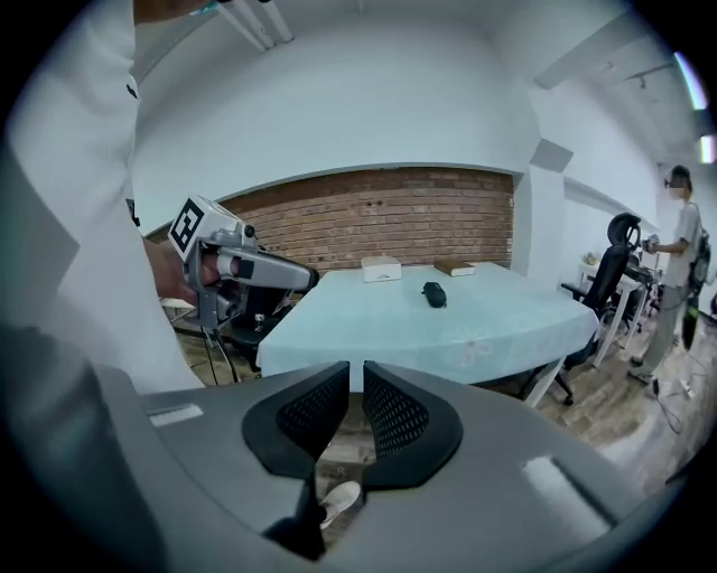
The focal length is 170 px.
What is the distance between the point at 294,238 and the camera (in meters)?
1.21

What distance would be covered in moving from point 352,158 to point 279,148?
52.5cm

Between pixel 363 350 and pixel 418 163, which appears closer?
pixel 363 350

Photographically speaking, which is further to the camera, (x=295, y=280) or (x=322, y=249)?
(x=322, y=249)

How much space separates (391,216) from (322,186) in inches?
21.02

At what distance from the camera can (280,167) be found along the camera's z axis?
3.131 ft

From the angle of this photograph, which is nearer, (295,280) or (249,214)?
(295,280)

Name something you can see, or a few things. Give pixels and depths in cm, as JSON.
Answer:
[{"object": "brown book", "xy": [456, 268], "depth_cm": 84.7}]

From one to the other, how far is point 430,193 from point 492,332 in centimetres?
99.1

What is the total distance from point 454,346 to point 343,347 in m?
0.28

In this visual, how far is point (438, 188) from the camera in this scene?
3.323 feet

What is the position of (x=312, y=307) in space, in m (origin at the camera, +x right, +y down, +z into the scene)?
(-0.191, 0.106, 0.650)

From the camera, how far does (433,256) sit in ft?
3.80

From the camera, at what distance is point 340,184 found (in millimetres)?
1071

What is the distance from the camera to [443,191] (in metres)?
1.02

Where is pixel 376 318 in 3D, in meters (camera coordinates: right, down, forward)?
(0.054, 0.122, 0.535)

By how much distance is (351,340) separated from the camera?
43.2 centimetres

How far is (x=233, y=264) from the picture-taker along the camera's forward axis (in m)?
0.15
